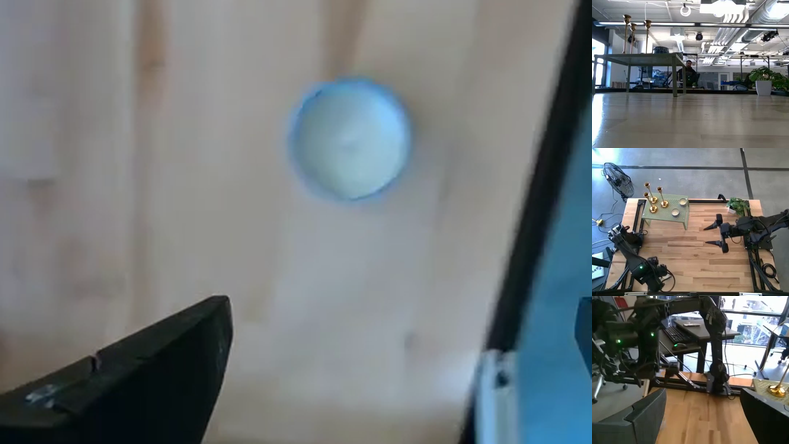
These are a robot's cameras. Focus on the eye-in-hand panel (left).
To grasp the small pale round disc at [350, 137], the gripper must open about 0.060 meters.
